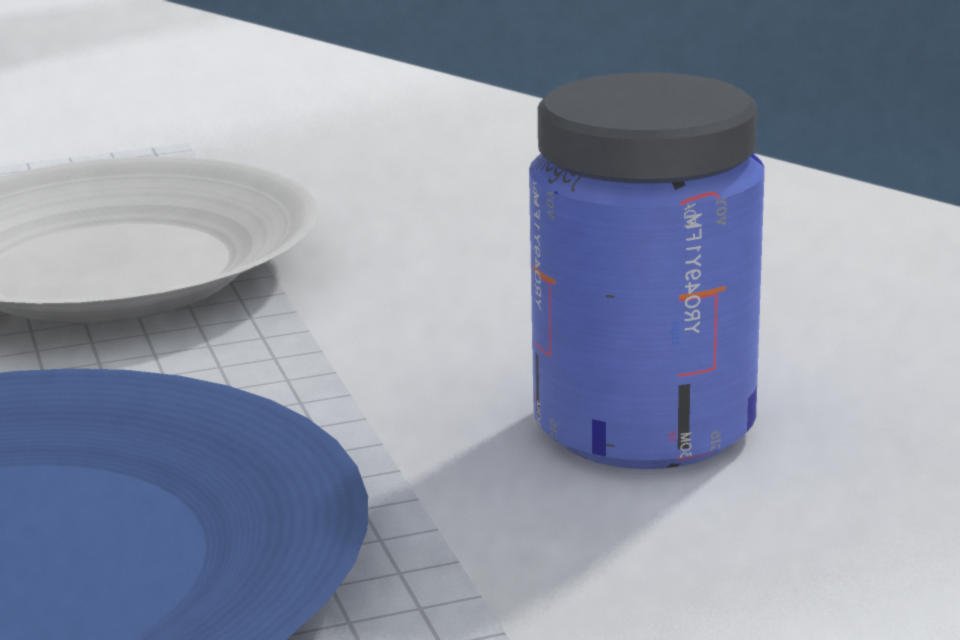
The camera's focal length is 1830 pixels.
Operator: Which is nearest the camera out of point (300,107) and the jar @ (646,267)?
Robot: The jar @ (646,267).
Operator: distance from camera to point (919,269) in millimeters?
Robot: Approximately 666 mm.
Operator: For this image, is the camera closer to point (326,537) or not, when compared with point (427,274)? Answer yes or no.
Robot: Yes.
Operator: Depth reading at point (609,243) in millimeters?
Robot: Approximately 498 mm.
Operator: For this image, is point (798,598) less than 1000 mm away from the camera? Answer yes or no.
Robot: Yes.
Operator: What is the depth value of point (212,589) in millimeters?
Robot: Approximately 459 mm.
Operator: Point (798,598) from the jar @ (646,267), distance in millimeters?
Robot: Approximately 98 mm.
